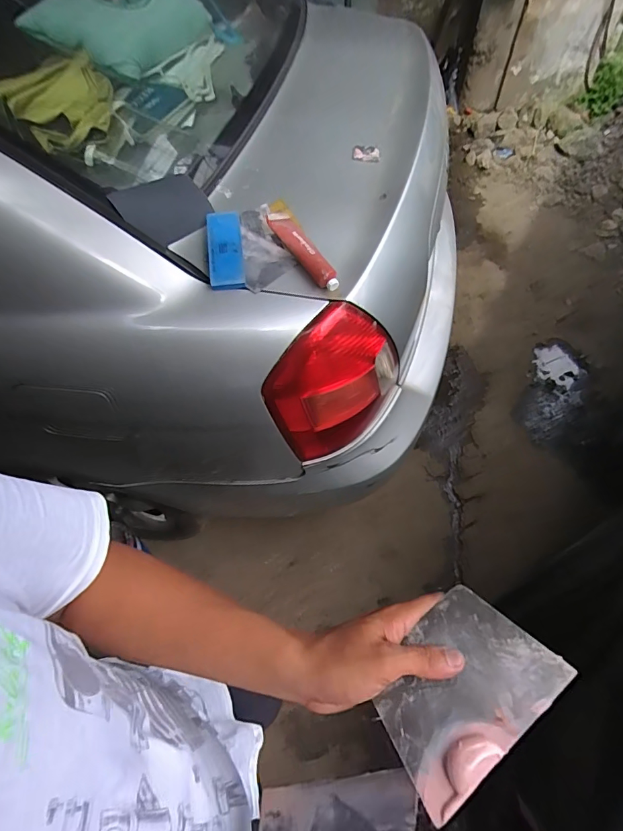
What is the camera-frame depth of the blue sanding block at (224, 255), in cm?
70.5
